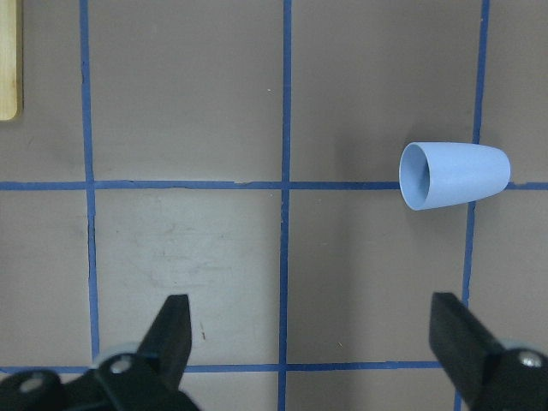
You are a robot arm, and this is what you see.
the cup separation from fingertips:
32cm
